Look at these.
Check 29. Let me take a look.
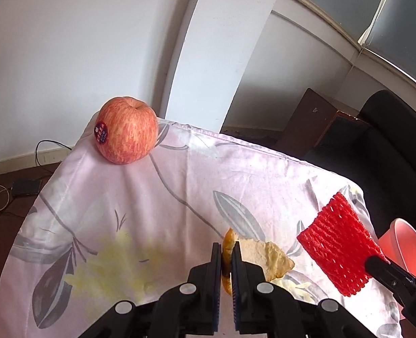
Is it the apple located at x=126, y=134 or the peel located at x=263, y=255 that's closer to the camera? Closer: the peel
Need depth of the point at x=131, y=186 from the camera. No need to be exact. 227 mm from the camera.
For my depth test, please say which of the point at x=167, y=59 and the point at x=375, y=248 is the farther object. The point at x=167, y=59 sits farther back.
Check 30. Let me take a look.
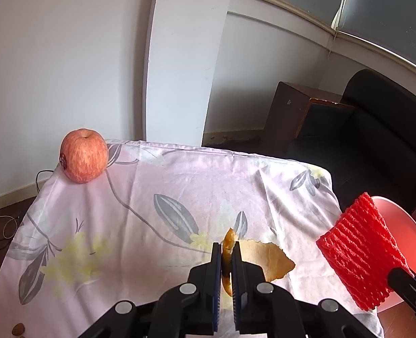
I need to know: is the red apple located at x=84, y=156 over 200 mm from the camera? yes
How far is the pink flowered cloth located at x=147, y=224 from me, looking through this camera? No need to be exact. The camera is 252 mm from the pink flowered cloth located at x=147, y=224.
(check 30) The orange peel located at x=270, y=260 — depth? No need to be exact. It's 144 mm away.
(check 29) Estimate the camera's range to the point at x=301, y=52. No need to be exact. The depth is 1017 mm.
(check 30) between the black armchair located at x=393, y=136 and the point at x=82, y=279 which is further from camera The black armchair located at x=393, y=136 is the more distant one.
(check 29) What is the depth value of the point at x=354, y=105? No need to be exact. I'd say 1240 mm.
